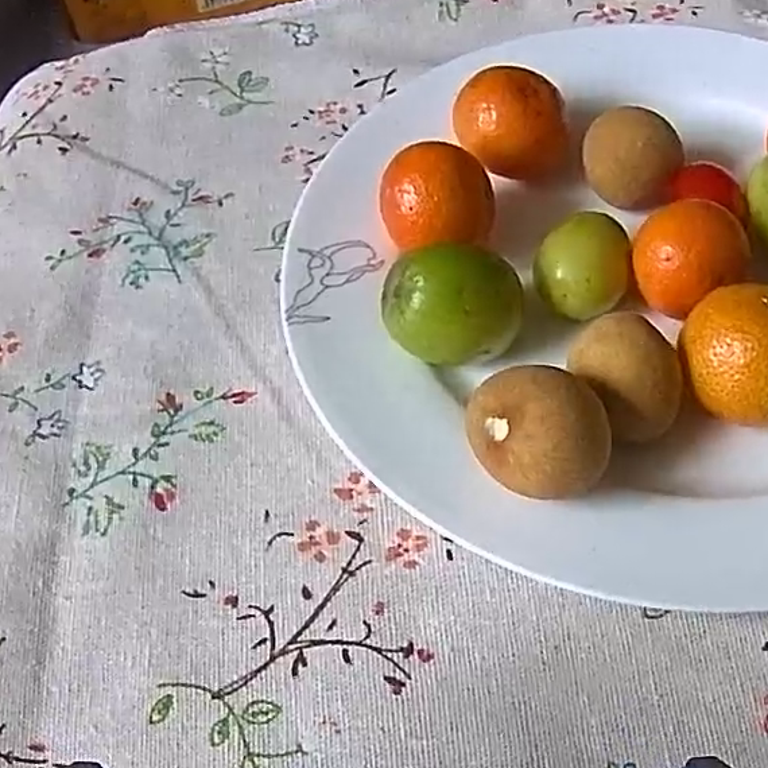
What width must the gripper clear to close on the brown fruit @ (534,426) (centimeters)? 3.0 cm
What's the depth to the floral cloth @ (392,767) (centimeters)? 20.3 cm
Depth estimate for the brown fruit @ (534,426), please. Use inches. 7.8 in
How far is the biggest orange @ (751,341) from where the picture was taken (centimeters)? 20.7 cm
